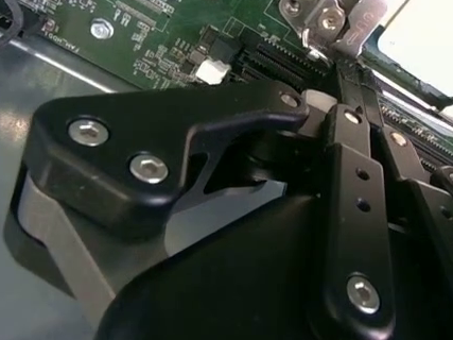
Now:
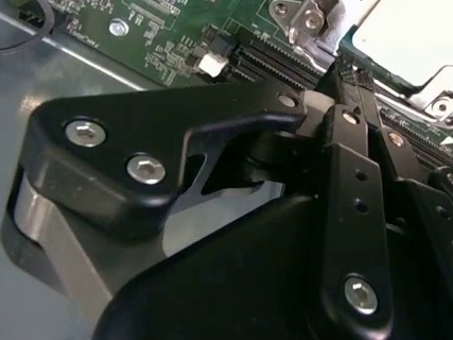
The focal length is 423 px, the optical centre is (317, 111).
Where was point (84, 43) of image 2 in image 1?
[62, 47]
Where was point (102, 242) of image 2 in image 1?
on the gripper
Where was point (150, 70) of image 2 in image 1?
[139, 79]
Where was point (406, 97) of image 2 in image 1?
[438, 109]
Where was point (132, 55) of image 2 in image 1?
[118, 62]
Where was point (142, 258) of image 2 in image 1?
on the gripper
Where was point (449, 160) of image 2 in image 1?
out of view
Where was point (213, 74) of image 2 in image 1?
[213, 84]
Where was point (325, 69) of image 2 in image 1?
hidden
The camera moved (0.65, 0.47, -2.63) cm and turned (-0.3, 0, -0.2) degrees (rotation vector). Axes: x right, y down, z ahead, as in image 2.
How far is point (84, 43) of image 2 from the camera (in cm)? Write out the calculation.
Same point in image 1: (62, 47)
Lens distortion: small
Without the rotation = (62, 47) rotated by (0.3, 0, 0.2) degrees = (62, 44)
Disparity in x = 62 - 84 = -22 px
Pixels from centre = 62 - 317 = -255 px
Depth = (focal length · move right - pixels from centre · move ahead) / disparity = (423 · 0.65 - (-255) · (-2.63)) / (-22) = (274.95 - 670.65) / (-22) = -395.7 / (-22) = 18.0 cm
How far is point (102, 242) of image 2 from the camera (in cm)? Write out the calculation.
Same point in image 1: it moves with the camera, so can't triangulate
Depth by eye ≈ 6.7 cm
